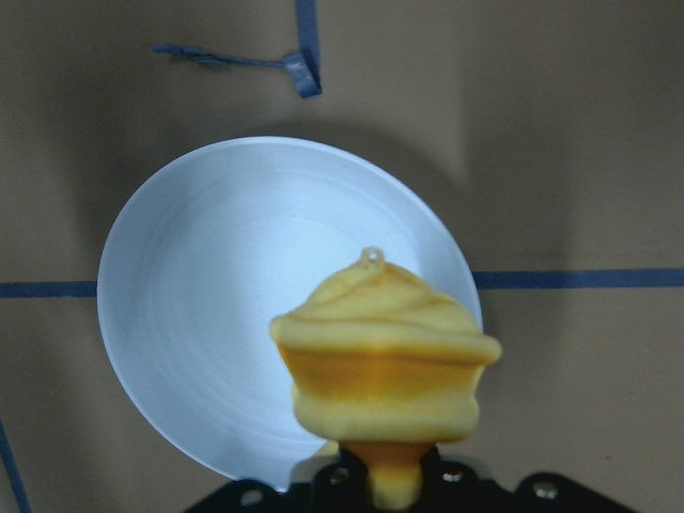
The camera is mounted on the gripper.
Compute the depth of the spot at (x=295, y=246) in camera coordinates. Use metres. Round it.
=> Depth: 0.26 m.
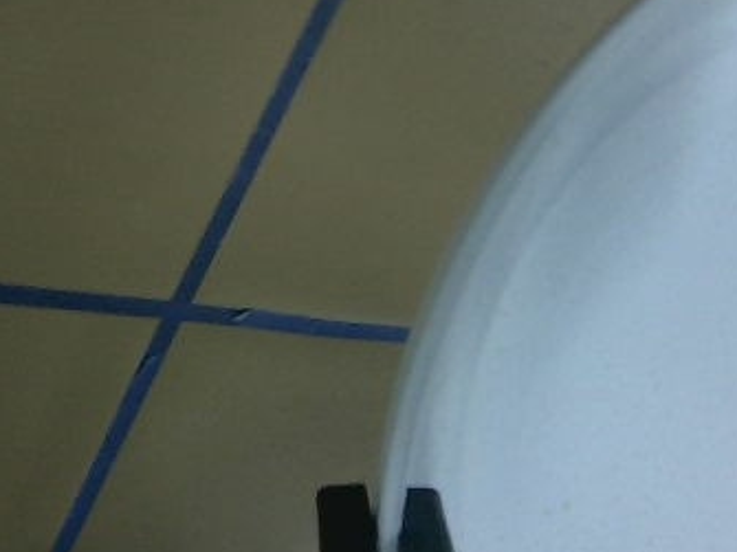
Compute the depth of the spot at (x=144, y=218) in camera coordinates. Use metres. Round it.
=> Depth: 0.41 m.
